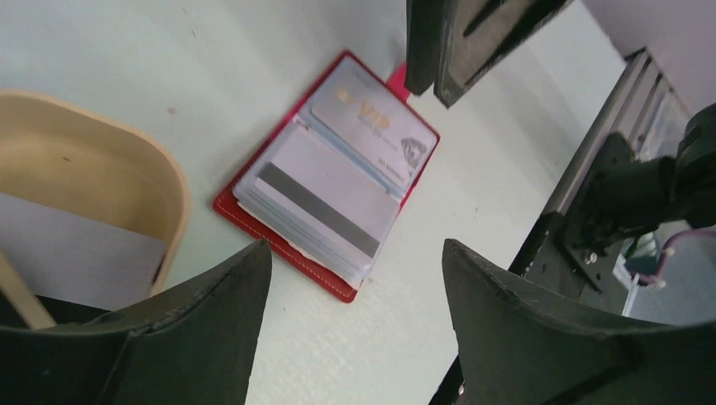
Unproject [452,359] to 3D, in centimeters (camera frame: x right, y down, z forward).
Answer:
(6.6, 11.2, 25.9)

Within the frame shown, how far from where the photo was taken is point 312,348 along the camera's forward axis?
0.712 ft

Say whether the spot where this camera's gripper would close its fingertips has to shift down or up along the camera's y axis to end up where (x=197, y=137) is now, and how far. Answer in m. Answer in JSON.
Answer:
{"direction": "up", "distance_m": 0.058}

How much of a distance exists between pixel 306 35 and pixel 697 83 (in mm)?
597

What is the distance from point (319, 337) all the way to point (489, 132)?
23.8cm

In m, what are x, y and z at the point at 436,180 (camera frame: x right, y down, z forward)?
(0.061, -0.019, 0.293)

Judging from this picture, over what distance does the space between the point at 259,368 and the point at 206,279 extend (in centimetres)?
12.4

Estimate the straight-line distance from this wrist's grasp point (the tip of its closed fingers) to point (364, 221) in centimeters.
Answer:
8.5

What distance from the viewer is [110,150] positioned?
7.06 inches

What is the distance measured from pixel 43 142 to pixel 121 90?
0.049m

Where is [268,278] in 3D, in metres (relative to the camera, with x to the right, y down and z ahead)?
(-0.037, 0.030, 0.146)

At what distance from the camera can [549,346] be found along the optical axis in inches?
2.59

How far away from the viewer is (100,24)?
20.6 cm

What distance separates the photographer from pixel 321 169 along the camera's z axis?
23.1cm

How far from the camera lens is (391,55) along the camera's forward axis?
0.997 feet

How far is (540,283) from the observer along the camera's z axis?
316mm

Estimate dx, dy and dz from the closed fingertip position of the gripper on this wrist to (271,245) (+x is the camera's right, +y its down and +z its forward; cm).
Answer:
(-5.1, 0.7, 6.5)

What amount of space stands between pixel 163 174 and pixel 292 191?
0.069 meters

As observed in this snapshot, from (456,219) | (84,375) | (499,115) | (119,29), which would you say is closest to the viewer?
(84,375)

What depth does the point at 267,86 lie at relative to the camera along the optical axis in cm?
24.5

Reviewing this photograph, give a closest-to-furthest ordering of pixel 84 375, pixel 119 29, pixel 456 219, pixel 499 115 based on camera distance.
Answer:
1. pixel 84 375
2. pixel 119 29
3. pixel 456 219
4. pixel 499 115

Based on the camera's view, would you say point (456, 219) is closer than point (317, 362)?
No

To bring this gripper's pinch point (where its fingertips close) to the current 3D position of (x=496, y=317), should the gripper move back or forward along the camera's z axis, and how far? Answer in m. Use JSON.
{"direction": "back", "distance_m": 0.059}

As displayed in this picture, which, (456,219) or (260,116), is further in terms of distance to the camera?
(456,219)

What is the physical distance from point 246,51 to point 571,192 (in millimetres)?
331

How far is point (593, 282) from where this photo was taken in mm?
338

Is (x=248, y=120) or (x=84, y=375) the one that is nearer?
(x=84, y=375)
